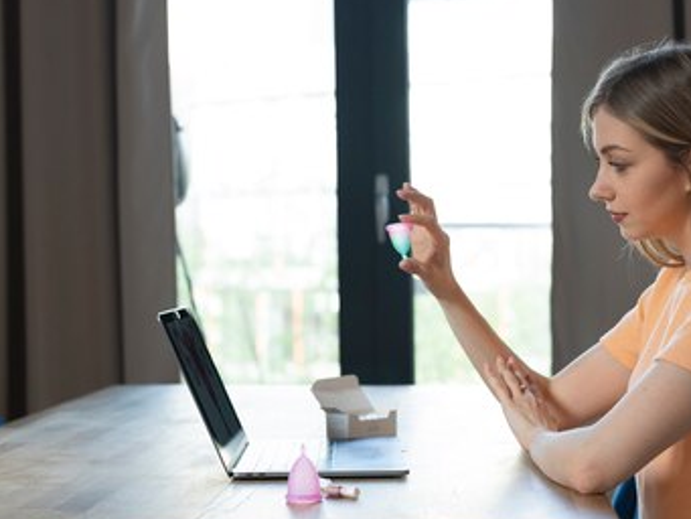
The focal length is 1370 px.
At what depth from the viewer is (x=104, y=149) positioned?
3574 millimetres

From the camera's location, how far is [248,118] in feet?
12.5

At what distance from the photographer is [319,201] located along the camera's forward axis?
12.4 ft

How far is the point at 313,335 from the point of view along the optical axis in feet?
12.4

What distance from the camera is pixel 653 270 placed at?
3.37 metres

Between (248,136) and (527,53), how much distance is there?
0.80 meters

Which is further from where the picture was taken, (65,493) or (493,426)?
(493,426)

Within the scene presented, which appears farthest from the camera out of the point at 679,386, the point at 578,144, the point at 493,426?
the point at 578,144

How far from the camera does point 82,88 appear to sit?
3.59m

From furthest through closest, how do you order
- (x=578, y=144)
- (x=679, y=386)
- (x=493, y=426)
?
(x=578, y=144), (x=493, y=426), (x=679, y=386)

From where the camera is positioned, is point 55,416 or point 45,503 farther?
point 55,416

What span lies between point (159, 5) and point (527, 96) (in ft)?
3.27

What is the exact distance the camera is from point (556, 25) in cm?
339

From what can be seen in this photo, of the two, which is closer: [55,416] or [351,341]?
[55,416]

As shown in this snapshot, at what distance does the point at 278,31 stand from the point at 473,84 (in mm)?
563

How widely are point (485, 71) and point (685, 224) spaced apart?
2030 mm

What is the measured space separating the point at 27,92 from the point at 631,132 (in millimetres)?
2236

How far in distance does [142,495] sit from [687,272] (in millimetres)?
729

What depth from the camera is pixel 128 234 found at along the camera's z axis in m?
3.51

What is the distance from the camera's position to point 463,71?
12.1ft

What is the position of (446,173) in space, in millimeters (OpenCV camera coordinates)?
(273, -232, 3685)

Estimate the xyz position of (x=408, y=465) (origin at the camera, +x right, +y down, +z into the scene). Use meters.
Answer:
(0.08, 0.27, 1.79)

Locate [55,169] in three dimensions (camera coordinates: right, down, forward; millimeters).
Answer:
(-748, -232, 3580)
